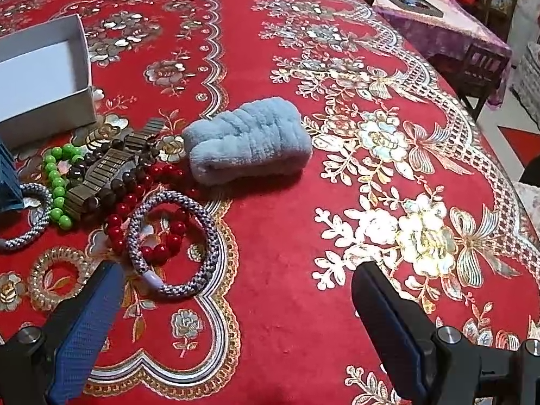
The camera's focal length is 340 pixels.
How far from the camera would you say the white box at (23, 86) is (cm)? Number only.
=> 30.9
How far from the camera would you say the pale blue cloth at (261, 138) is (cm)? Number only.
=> 21.5
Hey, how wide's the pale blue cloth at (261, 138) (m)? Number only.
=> 0.049
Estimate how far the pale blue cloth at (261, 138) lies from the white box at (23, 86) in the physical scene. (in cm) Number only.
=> 27.8
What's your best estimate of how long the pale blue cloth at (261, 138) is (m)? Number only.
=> 0.079
